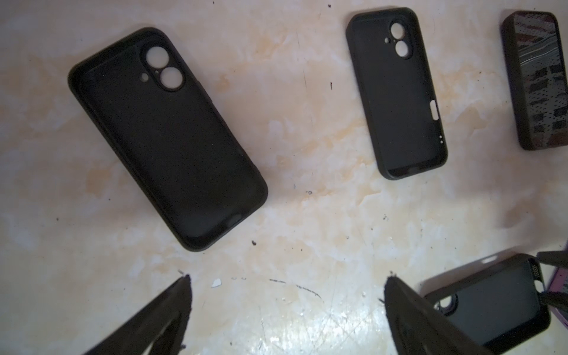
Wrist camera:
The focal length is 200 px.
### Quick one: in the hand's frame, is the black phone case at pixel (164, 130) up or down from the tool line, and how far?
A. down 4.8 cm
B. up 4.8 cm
B

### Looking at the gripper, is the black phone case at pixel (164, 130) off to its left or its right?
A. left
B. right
A

